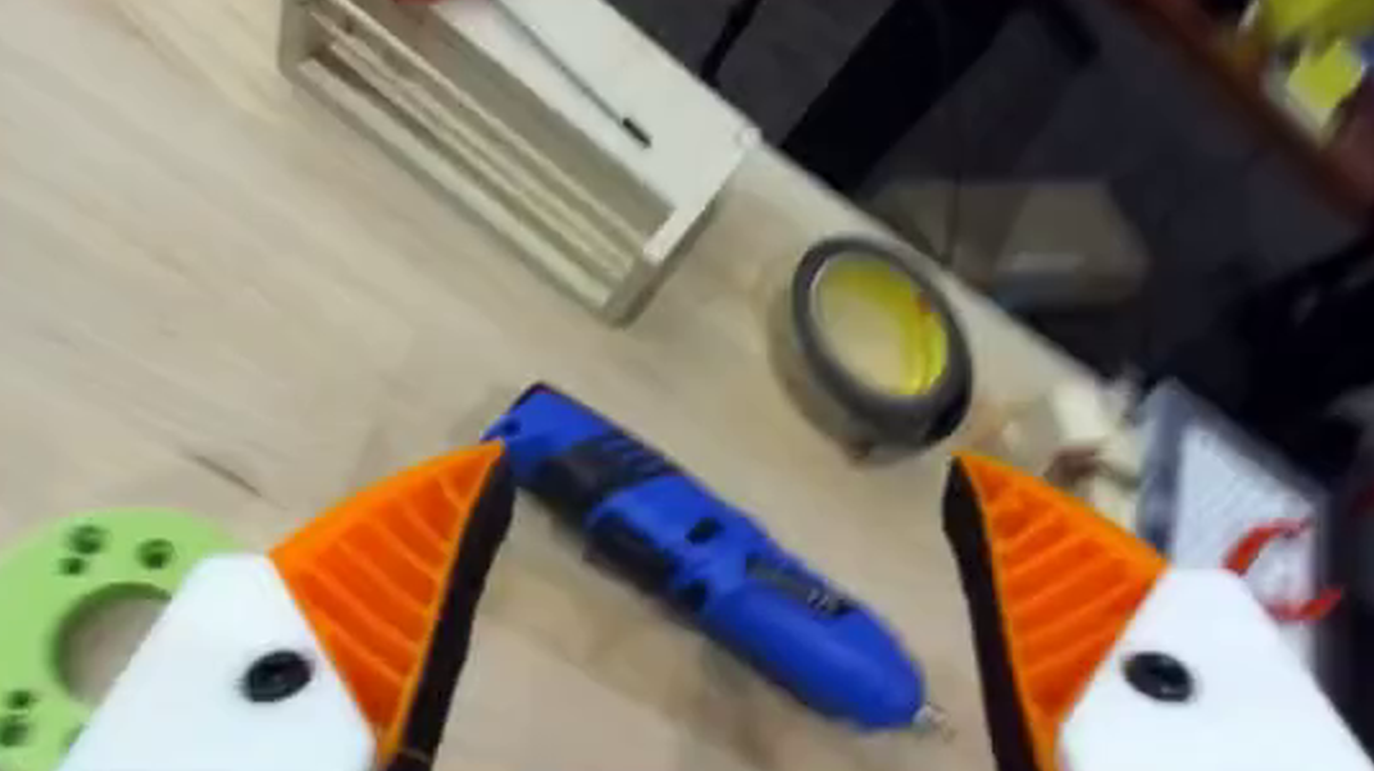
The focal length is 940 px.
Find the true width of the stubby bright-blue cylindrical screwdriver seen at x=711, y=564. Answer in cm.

4.7 centimetres

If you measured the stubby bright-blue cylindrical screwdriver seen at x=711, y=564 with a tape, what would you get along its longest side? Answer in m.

0.206 metres

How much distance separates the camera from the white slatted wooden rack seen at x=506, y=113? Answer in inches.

15.8 inches

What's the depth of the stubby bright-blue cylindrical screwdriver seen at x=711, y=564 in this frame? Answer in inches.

14.0 inches

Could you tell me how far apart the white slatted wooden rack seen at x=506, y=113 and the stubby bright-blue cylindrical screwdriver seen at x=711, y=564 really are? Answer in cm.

21.1 centimetres

